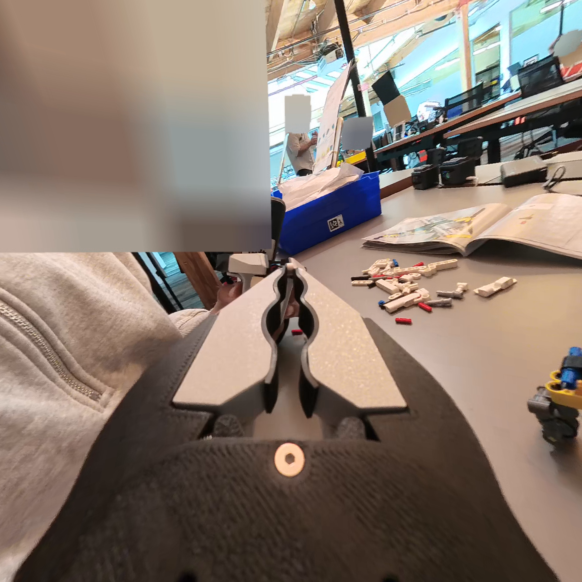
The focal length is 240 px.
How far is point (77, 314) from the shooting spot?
18.4cm

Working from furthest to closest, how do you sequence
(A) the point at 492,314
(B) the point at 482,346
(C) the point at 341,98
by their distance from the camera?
(C) the point at 341,98 > (A) the point at 492,314 > (B) the point at 482,346

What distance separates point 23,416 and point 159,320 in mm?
129

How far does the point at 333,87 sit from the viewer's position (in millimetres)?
1291

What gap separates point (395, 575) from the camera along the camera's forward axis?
0.037 m

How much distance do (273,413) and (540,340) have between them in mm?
213

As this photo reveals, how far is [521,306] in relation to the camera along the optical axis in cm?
21.4

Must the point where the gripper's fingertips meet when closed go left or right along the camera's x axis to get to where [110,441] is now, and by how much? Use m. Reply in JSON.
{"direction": "left", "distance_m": 0.042}

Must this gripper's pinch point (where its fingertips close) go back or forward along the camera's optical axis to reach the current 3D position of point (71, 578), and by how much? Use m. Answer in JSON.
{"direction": "back", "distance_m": 0.116}

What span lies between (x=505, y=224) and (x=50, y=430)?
1.473 ft

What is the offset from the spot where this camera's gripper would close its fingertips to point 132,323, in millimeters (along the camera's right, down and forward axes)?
(-145, 44, 70)

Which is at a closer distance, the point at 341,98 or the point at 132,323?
the point at 132,323

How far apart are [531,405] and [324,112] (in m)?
1.607

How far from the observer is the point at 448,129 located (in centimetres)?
212.1

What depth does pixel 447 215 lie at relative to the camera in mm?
416

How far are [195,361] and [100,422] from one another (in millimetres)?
153

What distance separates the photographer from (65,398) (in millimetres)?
154

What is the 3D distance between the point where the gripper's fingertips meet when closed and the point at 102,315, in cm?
16.6

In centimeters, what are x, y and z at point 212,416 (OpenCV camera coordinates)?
(-2.0, 3.2, 6.2)

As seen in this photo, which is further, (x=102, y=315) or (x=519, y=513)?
(x=102, y=315)

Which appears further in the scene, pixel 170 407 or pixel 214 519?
pixel 170 407

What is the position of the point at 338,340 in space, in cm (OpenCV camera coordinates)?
(1.6, 1.7, 8.4)

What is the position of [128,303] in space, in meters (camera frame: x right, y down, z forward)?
(-0.153, 0.012, 0.230)

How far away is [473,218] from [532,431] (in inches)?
12.29

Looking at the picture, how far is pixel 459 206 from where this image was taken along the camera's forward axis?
48.1 centimetres

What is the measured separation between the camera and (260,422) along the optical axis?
0.681 feet

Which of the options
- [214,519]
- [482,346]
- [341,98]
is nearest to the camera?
[214,519]
